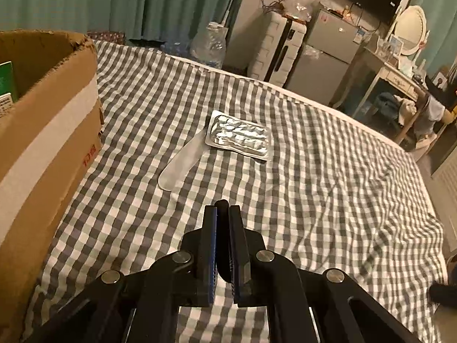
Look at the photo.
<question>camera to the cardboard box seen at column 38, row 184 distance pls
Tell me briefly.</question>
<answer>Approximately 131 mm.</answer>
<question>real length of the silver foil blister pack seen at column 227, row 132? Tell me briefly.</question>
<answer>Roughly 95 mm.</answer>
